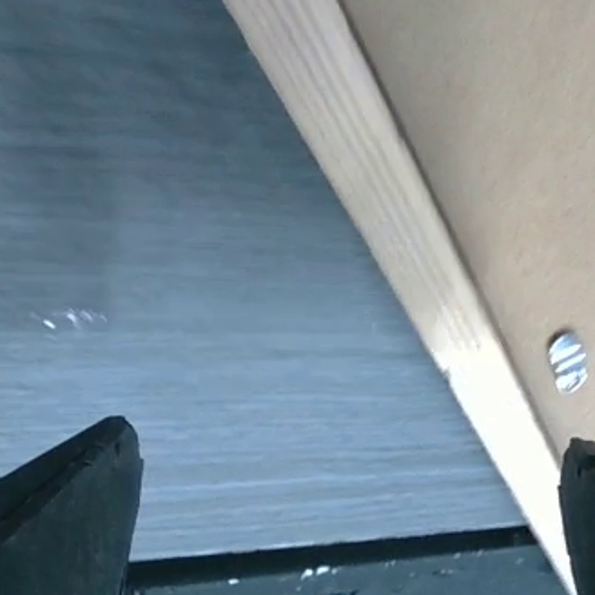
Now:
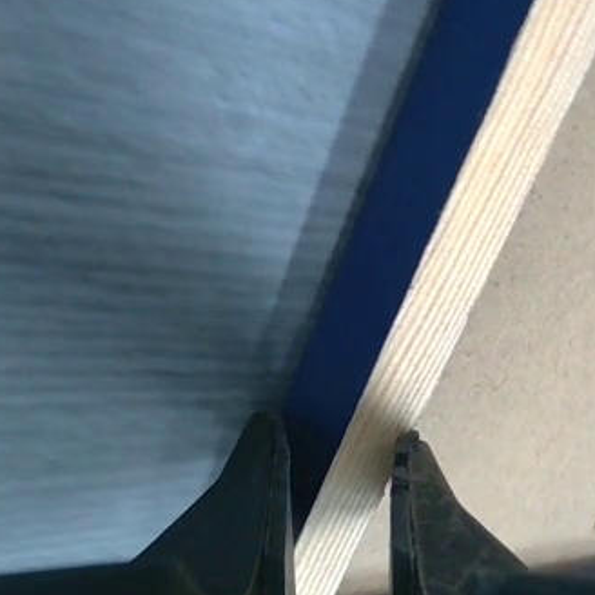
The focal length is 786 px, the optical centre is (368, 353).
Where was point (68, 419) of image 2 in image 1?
[1, 61]
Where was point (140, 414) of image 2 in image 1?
[76, 65]
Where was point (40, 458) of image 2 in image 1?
out of view
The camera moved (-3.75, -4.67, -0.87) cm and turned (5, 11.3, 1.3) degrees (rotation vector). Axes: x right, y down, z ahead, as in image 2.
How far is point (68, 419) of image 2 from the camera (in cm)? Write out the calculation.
Match in image 1: (1, 61)
Lens distortion: small
Corrected for the turn = (1, 61) rotated by (-5, -11.3, -1.3) degrees = (-202, 117)
Shift in y = 117 − 419 = -302 px
Pixels from centre = 117 − 353 = -236 px
Depth = (focal length × move down − pixels from centre × move ahead) / shift = (786 × (-4.67) − (-236) × (-0.87)) / (-302) = (-3670.62 − 205.32) / (-302) = -3875.94 / (-302) = 12.8 cm
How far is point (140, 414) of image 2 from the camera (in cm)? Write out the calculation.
Match in image 1: (76, 65)
Lens distortion: small
Corrected for the turn = (76, 65) rotated by (-5, -11.3, -1.3) degrees = (-112, 125)
Shift in y = 125 − 414 = -289 px
Pixels from centre = 125 − 353 = -228 px
Depth = (focal length × move down − pixels from centre × move ahead) / shift = (786 × (-4.67) − (-228) × (-0.87)) / (-289) = (-3670.62 − 198.36) / (-289) = -3868.98 / (-289) = 13.4 cm
